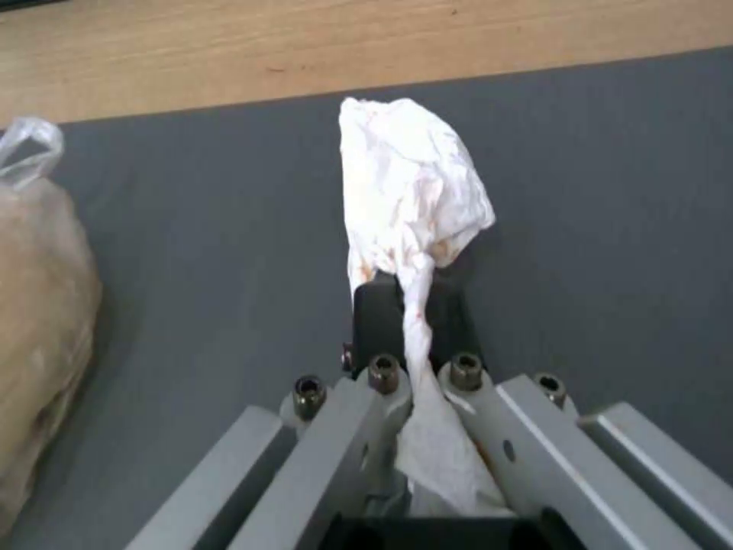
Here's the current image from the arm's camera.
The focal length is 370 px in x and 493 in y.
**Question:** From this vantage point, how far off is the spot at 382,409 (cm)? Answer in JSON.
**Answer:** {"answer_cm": 8.8}

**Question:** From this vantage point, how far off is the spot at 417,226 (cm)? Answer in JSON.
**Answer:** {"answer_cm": 12.1}

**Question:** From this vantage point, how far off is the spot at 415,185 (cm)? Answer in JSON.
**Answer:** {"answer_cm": 12.0}

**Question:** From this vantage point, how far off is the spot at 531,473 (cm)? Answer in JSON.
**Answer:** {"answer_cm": 7.4}

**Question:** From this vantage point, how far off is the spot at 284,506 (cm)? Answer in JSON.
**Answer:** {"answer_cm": 6.1}

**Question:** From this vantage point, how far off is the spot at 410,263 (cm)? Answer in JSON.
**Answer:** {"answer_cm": 11.8}

